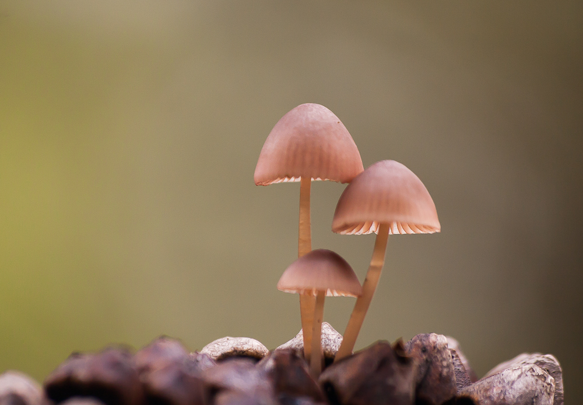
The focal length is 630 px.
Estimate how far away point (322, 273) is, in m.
0.076
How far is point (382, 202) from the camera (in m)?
0.075
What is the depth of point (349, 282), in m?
0.077
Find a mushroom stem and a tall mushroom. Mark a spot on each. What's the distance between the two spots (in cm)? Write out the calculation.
Mushroom stem: at (301, 252), depth ≈ 9.1 cm
Tall mushroom: at (306, 163), depth ≈ 8.1 cm
Gap across the image ≈ 1.2 cm
Depth gap = 9.1 − 8.1 = 1.0 cm
Total distance = √(gap across the image² + depth gap²) = √(1.2² + 1.0²) = 1.6 cm
